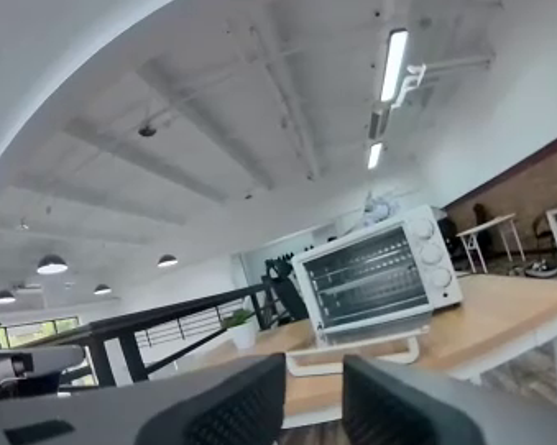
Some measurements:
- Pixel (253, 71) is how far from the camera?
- 119.1 inches
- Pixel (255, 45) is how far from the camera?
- 93.5 inches
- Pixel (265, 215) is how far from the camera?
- 264.3 inches
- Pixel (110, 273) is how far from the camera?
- 290.4 inches
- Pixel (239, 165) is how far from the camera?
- 197.1 inches
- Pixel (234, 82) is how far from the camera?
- 124.3 inches
